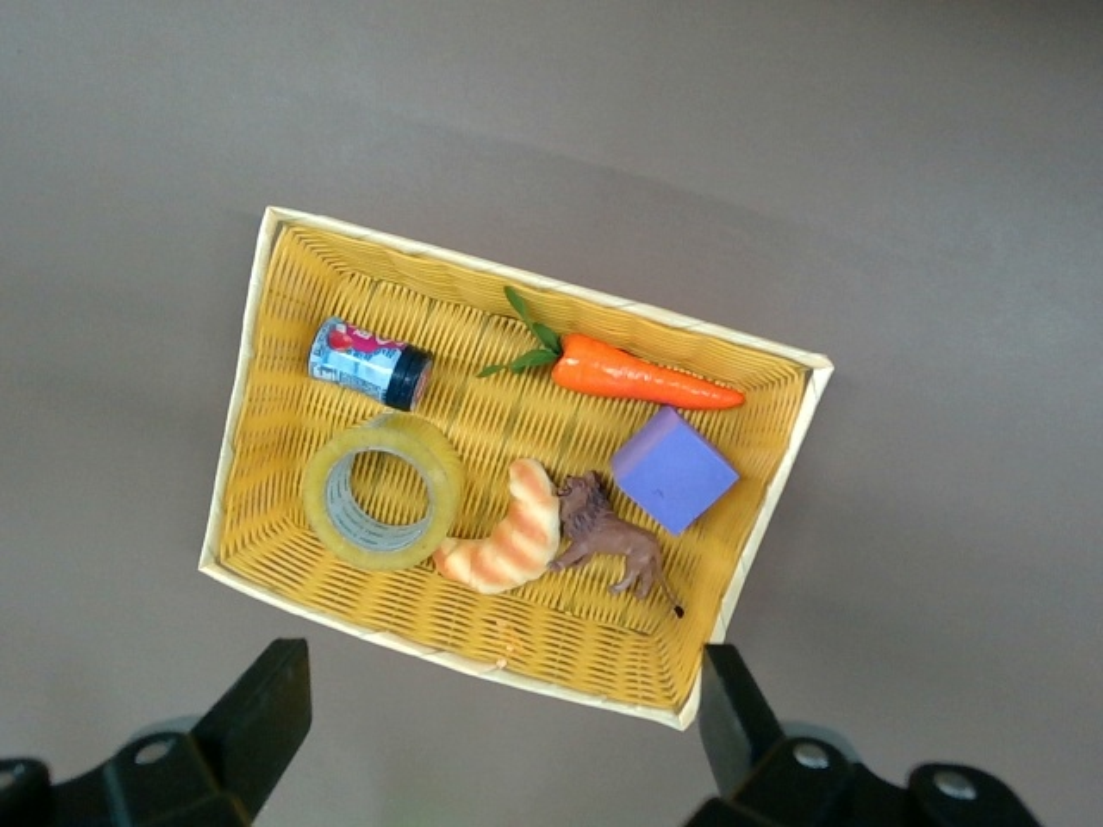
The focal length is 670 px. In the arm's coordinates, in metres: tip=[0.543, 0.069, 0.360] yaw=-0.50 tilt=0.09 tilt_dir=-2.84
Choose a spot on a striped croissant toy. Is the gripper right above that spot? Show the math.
Striped croissant toy: pixel (492, 564)
Going straight down, the gripper lands at: (565, 411)
Offset right in the picture ~ -0.056 m
Offset up in the picture ~ -0.113 m
Picture right, in the arm's axes = (cos(yaw), sin(yaw)) = (cos(-0.50), sin(-0.50)) = (0.878, -0.479)
Picture up, in the arm's axes = (-sin(yaw), cos(yaw)) = (0.479, 0.878)
Move = offset right * picture right + offset up * picture up = -0.056 * (0.878, -0.479) + (-0.113) * (0.479, 0.878) = (-0.103, -0.072) m
Target = tip + move = (0.543, 0.069) + (-0.103, -0.072) = (0.440, -0.003) m
Distance to move = sqrt((-0.103)**2 + (-0.072)**2) = 0.126 m
Lined up (within 0.02 m)? 0.126 >= 0.02, so no
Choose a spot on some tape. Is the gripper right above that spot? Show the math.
Tape: pixel (369, 543)
Going straight down, the gripper lands at: (565, 411)
Offset right in the picture ~ -0.147 m
Offset up in the picture ~ -0.095 m
Picture right, in the arm's axes = (cos(yaw), sin(yaw)) = (cos(-0.50), sin(-0.50)) = (0.878, -0.479)
Picture up, in the arm's axes = (-sin(yaw), cos(yaw)) = (0.479, 0.878)
Move = offset right * picture right + offset up * picture up = -0.147 * (0.878, -0.479) + (-0.095) * (0.479, 0.878) = (-0.175, -0.013) m
Target = tip + move = (0.543, 0.069) + (-0.175, -0.013) = (0.368, 0.056) m
Distance to move = sqrt((-0.175)**2 + (-0.013)**2) = 0.175 m
Lined up (within 0.02 m)? 0.175 >= 0.02, so no
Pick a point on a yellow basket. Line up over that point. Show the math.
Yellow basket: pixel (564, 638)
Going straight down, the gripper lands at: (565, 411)
Offset right in the picture ~ -0.002 m
Offset up in the picture ~ -0.179 m
Picture right, in the arm's axes = (cos(yaw), sin(yaw)) = (cos(-0.50), sin(-0.50)) = (0.878, -0.479)
Picture up, in the arm's axes = (-sin(yaw), cos(yaw)) = (0.479, 0.878)
Move = offset right * picture right + offset up * picture up = -0.002 * (0.878, -0.479) + (-0.179) * (0.479, 0.878) = (-0.087, -0.156) m
Target = tip + move = (0.543, 0.069) + (-0.087, -0.156) = (0.456, -0.087) m
Distance to move = sqrt((-0.087)**2 + (-0.156)**2) = 0.179 m
Lined up to begin with (within 0.02 m)? 0.179 >= 0.02, so no
